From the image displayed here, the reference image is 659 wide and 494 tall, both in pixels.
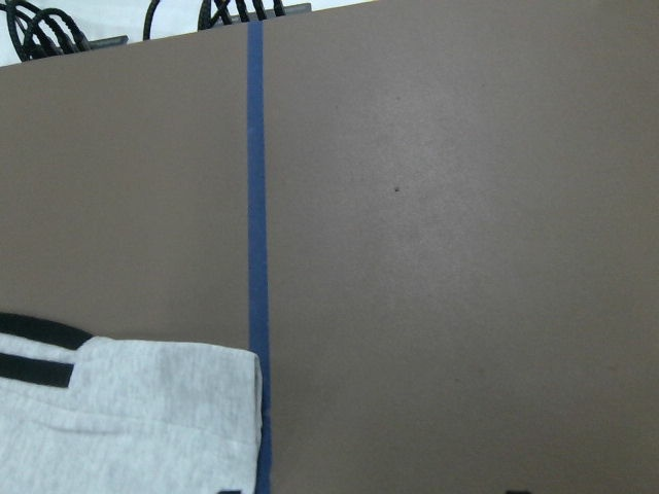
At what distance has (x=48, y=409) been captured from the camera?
232mm

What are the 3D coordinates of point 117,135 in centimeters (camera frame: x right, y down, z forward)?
(-13.0, -6.8, 29.2)

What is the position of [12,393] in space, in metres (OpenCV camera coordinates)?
(-0.159, 0.074, 0.237)

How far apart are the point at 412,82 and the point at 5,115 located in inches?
10.32

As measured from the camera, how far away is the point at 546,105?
262 millimetres

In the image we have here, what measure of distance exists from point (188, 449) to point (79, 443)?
54 mm

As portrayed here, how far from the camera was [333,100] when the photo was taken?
0.281 metres

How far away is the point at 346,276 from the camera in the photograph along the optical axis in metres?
0.239

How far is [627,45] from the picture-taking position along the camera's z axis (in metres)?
0.270

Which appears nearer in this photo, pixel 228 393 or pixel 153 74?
pixel 228 393

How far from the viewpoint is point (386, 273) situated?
23.7 cm

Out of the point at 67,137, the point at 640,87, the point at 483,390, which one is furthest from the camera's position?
the point at 67,137

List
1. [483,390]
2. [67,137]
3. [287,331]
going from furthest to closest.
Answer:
1. [67,137]
2. [287,331]
3. [483,390]

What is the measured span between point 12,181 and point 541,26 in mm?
331

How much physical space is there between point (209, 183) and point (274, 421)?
5.28 inches

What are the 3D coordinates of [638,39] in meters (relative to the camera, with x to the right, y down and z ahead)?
(0.176, -0.118, 0.271)

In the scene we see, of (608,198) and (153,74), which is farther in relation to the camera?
(153,74)

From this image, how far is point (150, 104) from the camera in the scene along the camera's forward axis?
11.72 inches

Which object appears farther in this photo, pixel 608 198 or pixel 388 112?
pixel 388 112

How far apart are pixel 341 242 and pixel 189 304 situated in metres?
0.084

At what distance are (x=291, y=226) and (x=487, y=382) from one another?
0.400 feet

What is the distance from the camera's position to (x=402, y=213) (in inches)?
9.77

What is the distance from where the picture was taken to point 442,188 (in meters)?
0.250
